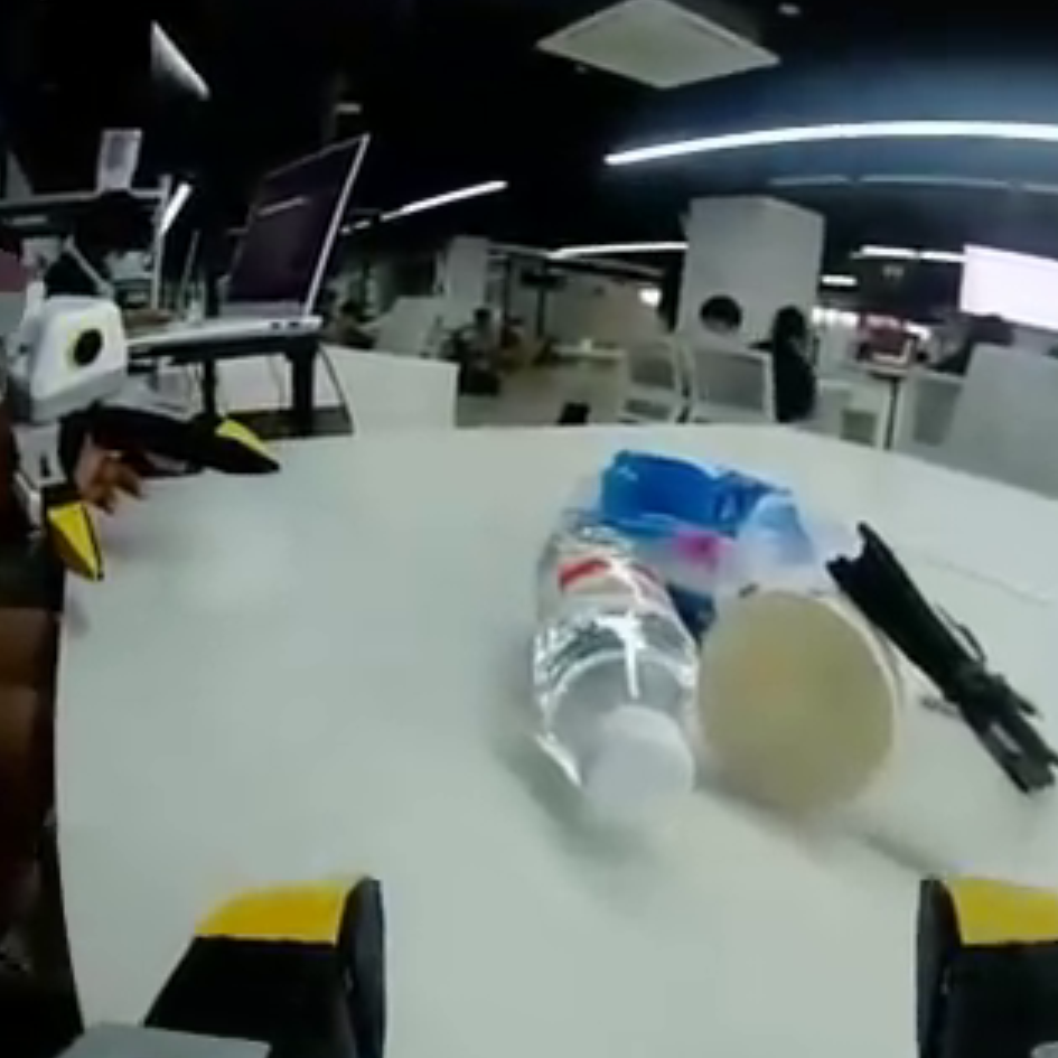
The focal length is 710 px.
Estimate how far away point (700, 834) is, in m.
0.217
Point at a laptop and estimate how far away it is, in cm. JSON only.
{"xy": [297, 206], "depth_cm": 80.4}
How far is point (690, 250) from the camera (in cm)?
485.8
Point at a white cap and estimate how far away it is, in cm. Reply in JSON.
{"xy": [633, 767], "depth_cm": 19.4}
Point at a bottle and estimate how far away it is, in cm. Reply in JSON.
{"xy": [612, 643], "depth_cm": 22.8}
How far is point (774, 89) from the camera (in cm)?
362.0
